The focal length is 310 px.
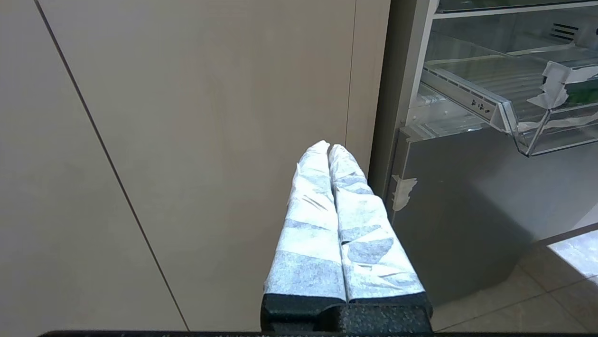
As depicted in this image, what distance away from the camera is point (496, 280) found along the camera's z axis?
122.3cm

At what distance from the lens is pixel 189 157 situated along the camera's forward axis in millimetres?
629

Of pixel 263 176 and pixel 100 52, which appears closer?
pixel 100 52

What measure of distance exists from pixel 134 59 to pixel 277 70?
0.767ft

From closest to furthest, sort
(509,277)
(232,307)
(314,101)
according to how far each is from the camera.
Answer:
(314,101) < (232,307) < (509,277)

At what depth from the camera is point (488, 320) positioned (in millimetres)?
1152

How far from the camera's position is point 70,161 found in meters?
0.565

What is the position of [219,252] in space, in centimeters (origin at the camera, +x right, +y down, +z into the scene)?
(-21.6, 22.6, 82.7)

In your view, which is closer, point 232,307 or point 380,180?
point 380,180

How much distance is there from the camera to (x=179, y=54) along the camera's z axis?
0.506 m

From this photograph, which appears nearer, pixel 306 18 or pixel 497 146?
pixel 306 18

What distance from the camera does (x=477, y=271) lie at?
1.107 m

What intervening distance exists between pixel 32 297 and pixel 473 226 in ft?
3.839

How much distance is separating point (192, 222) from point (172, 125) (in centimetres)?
26.3

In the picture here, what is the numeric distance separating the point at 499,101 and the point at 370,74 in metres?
0.233

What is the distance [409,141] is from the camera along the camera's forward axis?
0.643 meters

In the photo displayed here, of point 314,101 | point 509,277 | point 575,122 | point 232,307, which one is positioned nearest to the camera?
point 575,122

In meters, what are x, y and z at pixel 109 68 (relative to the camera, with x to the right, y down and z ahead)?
(-0.301, -0.159, 0.491)

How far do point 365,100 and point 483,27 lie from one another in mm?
277

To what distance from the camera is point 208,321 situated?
1016mm

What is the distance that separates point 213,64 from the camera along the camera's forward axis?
0.531m

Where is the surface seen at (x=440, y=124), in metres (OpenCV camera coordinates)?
(0.314, -0.097, 0.689)

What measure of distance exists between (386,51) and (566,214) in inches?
47.07
